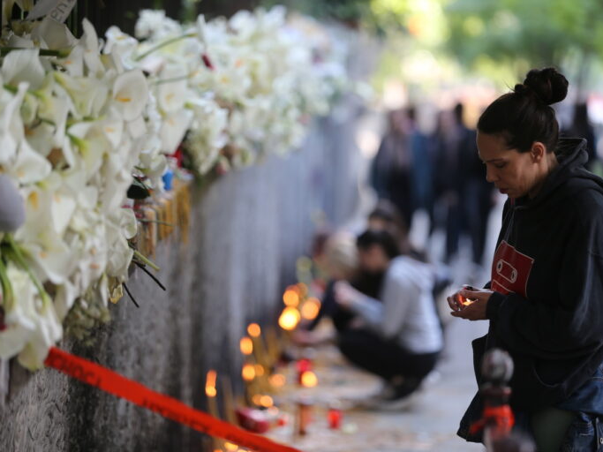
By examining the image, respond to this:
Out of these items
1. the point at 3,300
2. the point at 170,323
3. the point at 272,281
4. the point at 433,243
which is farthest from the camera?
the point at 433,243

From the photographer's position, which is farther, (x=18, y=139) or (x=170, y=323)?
(x=170, y=323)

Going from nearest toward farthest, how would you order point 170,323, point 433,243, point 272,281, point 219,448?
point 170,323 → point 219,448 → point 272,281 → point 433,243

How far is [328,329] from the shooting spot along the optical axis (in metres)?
10.8

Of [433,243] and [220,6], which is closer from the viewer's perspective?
[220,6]

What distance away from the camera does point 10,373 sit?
2682 mm

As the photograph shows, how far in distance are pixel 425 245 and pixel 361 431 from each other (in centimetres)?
756

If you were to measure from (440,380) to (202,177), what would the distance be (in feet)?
12.2

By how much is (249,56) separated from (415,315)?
2717mm

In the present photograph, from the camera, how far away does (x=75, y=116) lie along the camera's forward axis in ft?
8.68

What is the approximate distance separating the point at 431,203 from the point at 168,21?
9.38 meters

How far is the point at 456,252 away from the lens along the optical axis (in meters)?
14.1

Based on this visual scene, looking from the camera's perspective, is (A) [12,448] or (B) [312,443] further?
(B) [312,443]

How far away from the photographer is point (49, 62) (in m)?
2.79

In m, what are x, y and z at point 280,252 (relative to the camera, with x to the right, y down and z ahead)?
(-0.20, 0.24, 10.39)

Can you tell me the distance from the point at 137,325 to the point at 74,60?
1.75 meters

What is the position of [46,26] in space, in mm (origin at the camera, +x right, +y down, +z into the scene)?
(-667, -521, 2933)

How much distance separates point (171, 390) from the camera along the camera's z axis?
5193 mm

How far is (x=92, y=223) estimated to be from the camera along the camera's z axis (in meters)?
2.68

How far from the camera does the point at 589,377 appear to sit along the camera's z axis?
323 cm

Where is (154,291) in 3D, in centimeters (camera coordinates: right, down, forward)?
(-60, 27, 459)

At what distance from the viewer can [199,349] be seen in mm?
6036

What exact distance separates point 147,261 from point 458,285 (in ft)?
33.1
